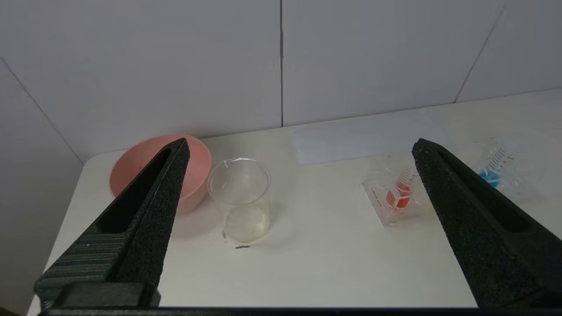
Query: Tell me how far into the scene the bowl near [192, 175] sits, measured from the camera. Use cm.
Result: Approximately 48.5 cm
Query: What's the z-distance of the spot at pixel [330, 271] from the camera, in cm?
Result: Approximately 38.9 cm
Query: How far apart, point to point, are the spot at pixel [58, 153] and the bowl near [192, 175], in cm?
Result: Approximately 26.2 cm
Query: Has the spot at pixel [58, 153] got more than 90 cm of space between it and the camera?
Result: No
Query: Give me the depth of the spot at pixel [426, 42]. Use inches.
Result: Approximately 20.2 in
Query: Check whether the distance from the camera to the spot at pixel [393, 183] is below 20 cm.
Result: No
